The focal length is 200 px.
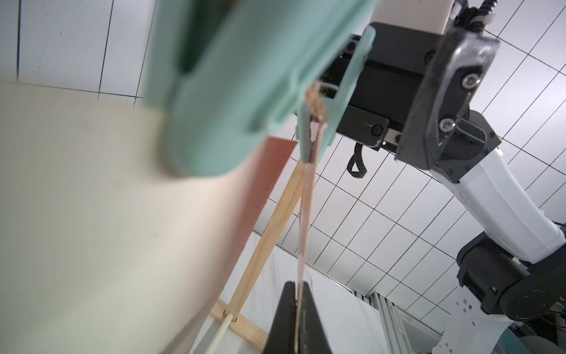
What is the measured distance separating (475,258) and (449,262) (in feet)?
1.276

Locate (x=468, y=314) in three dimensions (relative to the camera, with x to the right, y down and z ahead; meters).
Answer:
(0.303, 0.218, 0.333)

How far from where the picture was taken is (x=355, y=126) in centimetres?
13.9

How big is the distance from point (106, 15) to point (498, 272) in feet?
2.396

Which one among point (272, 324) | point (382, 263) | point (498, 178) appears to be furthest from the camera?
point (382, 263)

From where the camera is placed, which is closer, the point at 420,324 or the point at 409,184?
the point at 409,184

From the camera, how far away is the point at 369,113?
0.444 ft

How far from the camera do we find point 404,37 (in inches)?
4.78

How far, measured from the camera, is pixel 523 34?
1.487 ft

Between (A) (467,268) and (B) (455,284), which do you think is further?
(B) (455,284)

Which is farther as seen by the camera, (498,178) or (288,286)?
(498,178)

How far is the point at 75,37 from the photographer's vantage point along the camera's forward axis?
0.316 m

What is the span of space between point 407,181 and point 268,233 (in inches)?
18.39

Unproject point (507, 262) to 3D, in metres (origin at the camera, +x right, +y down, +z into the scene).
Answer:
(0.318, 0.116, 0.287)

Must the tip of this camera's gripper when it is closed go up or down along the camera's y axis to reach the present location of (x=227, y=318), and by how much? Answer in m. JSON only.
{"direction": "down", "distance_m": 0.208}

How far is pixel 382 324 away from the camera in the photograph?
0.591 metres

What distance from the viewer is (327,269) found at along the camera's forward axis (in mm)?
713

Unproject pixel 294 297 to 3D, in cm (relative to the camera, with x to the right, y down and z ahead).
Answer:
(0.2, 4.4, 7.7)

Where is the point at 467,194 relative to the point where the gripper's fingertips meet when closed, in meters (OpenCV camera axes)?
(0.211, -0.031, 0.139)

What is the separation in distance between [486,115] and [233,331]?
75.5 cm

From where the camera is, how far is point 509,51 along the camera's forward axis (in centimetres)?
46.4

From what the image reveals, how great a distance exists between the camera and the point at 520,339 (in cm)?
86.1

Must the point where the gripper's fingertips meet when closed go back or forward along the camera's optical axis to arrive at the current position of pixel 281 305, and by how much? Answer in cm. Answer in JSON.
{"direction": "back", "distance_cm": 2.4}

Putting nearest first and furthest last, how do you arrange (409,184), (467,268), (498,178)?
(498,178), (467,268), (409,184)

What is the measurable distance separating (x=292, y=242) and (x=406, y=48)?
66.3 cm

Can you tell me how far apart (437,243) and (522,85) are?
0.434 metres

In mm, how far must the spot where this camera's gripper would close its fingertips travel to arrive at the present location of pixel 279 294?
475
